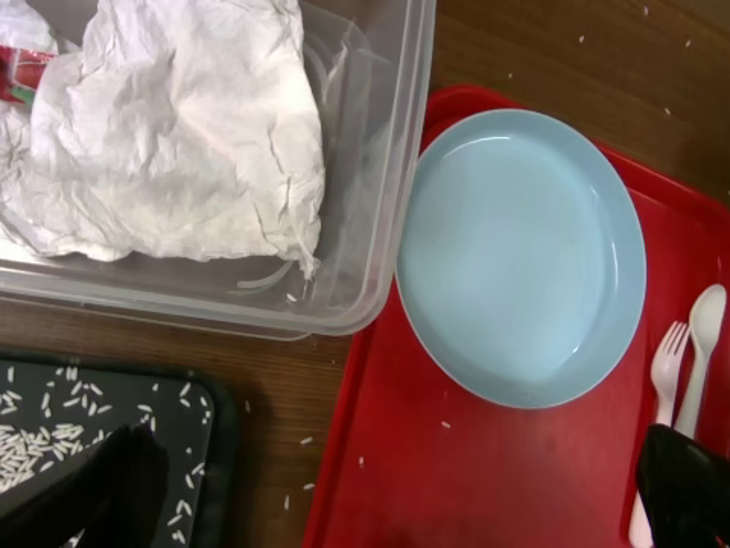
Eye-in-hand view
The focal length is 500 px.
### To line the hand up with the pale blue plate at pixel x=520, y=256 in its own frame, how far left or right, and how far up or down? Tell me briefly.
It's 7.7 cm right and 5.9 cm down.

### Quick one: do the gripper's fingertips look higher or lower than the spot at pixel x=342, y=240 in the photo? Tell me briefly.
The gripper's fingertips are lower in the photo.

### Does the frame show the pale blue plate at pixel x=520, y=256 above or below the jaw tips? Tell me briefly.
The pale blue plate at pixel x=520, y=256 appears above the jaw tips in the frame.

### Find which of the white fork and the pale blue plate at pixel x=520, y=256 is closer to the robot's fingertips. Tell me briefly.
That would be the pale blue plate.

